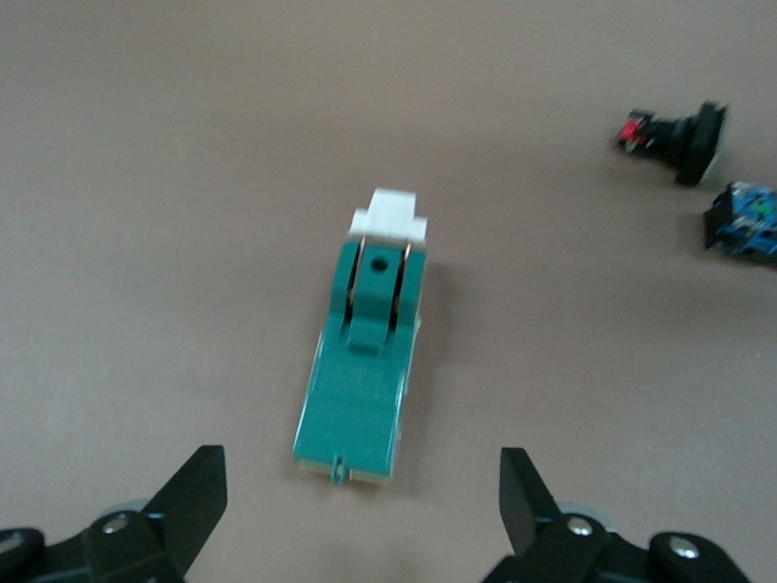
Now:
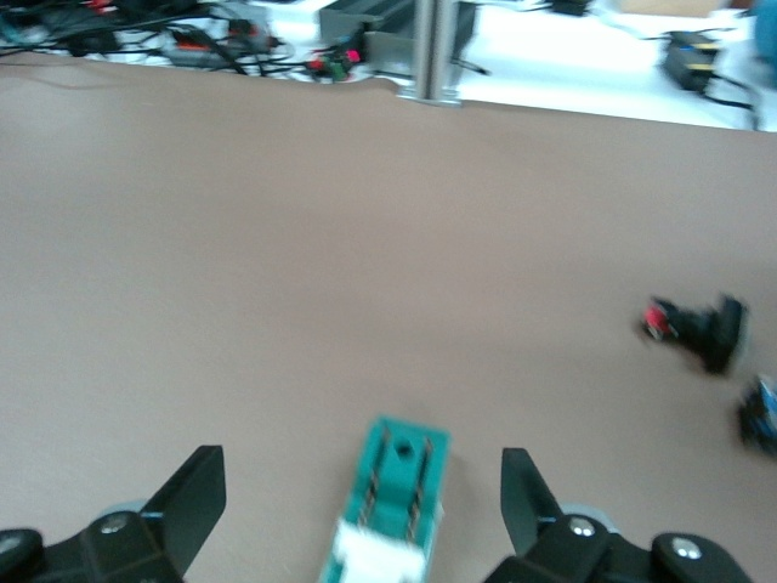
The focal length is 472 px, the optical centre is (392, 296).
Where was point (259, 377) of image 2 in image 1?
[219, 215]
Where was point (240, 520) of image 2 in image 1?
[221, 351]
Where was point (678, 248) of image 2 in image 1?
[657, 56]
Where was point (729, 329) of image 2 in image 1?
[706, 134]
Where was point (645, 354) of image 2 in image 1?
[616, 166]
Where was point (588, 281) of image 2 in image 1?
[561, 96]
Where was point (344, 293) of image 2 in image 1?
[300, 123]
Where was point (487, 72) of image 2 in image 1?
out of view
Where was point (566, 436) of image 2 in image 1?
[539, 250]
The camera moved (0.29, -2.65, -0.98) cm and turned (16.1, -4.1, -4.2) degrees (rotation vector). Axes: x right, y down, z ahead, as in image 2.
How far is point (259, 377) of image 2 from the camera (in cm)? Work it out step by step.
Match in image 1: (219, 215)
Lens distortion: small
Without the rotation = (219, 215) rotated by (-16.1, 4.1, 4.2) degrees = (260, 338)
Parallax in y = 338 − 377 = -39 px
Pixels from centre = 338 − 296 = 42 px
Depth = (focal length × move down − pixels from centre × move ahead) / parallax = (472 × (-2.65) − 42 × (-0.98)) / (-39) = (-1250.8 − (-41.16)) / (-39) = -1209.64 / (-39) = 31.0 cm
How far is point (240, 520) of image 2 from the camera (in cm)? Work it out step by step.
Match in image 1: (221, 351)
Lens distortion: small
Without the rotation = (221, 351) rotated by (-16.1, 4.1, 4.2) degrees = (239, 478)
Parallax in y = 478 − 520 = -42 px
Pixels from centre = 478 − 296 = 182 px
Depth = (focal length × move down − pixels from centre × move ahead) / parallax = (472 × (-2.65) − 182 × (-0.98)) / (-42) = (-1250.8 − (-178.36)) / (-42) = -1072.44 / (-42) = 25.5 cm
